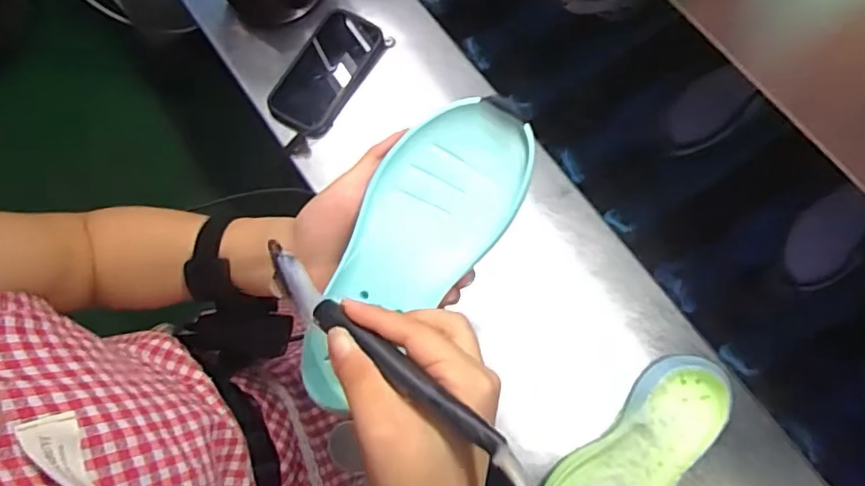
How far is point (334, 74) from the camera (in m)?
0.679
